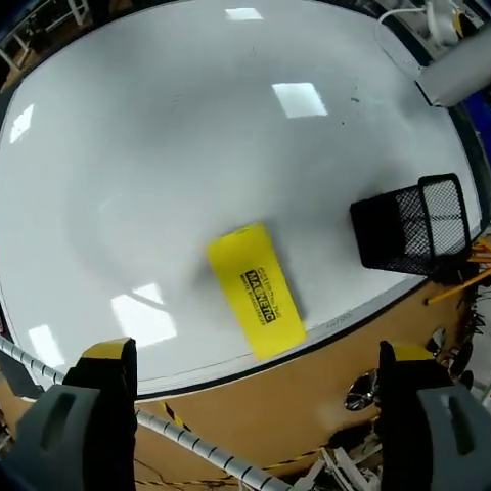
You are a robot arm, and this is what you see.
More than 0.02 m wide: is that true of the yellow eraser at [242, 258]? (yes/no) yes
